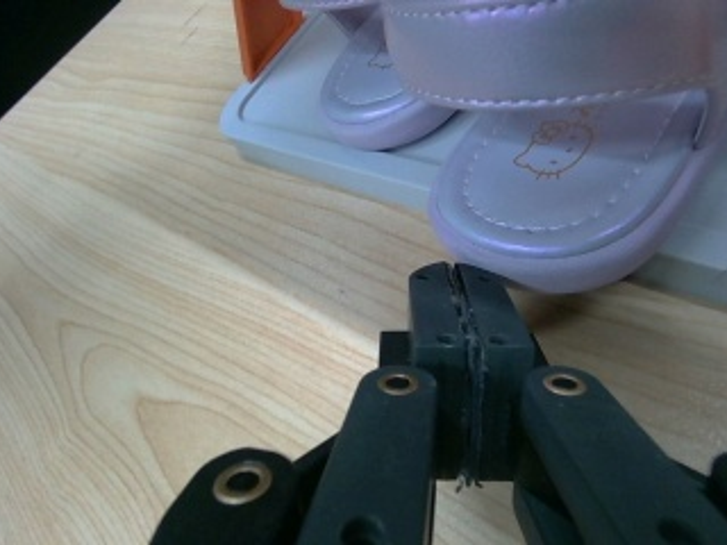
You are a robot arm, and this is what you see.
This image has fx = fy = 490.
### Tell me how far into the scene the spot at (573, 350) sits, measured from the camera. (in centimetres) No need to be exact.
Approx. 11 cm.

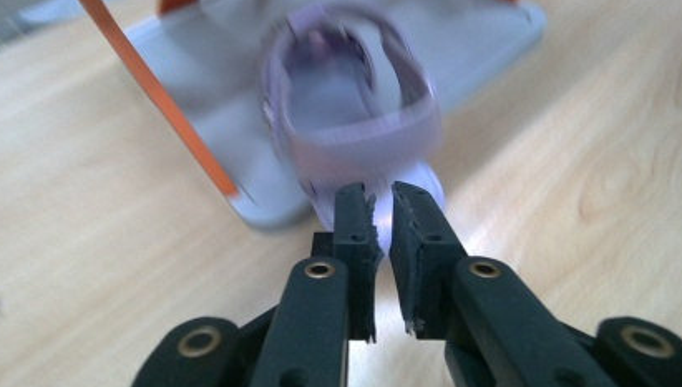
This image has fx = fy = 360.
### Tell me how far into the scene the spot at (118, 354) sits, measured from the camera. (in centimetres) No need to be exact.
Approx. 16 cm.

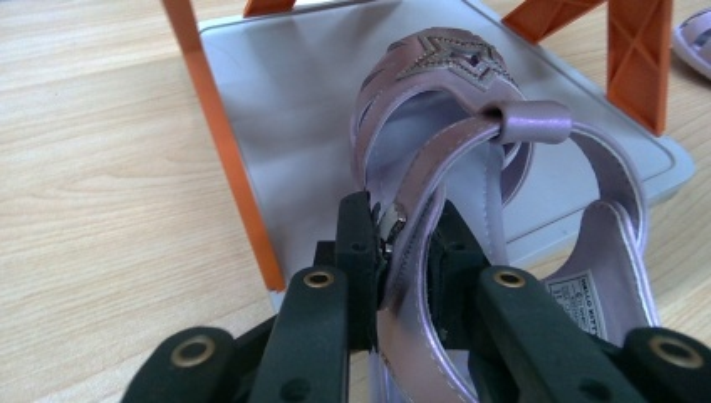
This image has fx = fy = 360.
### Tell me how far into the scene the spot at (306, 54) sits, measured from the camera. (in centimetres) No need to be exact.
Approx. 26 cm.

